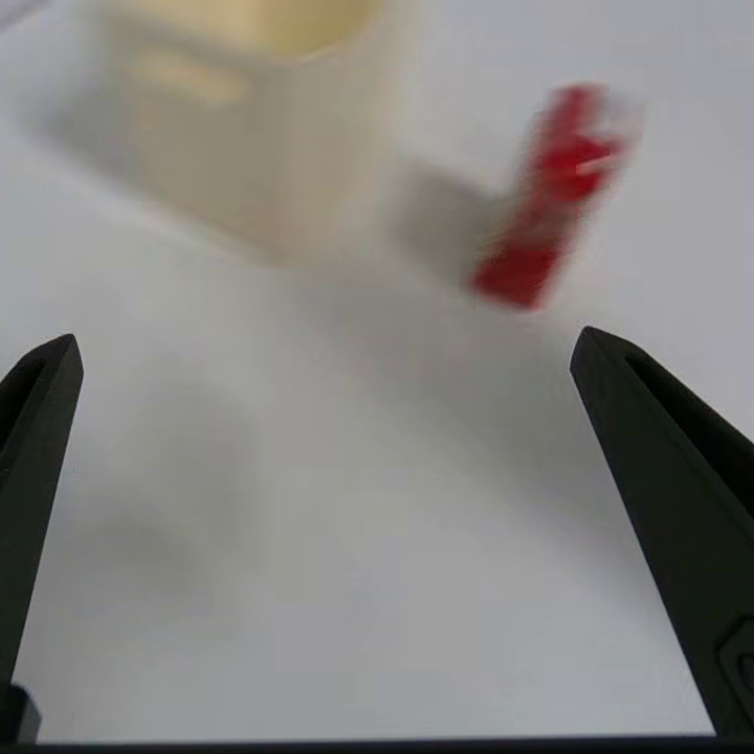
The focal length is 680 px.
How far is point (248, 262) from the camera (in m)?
0.33
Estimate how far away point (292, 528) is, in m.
0.28
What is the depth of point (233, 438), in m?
0.29
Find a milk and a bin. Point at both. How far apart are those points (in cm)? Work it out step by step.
Milk: pixel (552, 194), depth ≈ 24.9 cm
Bin: pixel (243, 126), depth ≈ 25.2 cm
Gap in the image plane ≈ 11.7 cm
Depth gap = 25.2 − 24.9 = 0.3 cm
Straight-line distance = √(gap in the image plane² + depth gap²) = √(11.7² + 0.3²) = 11.7 cm
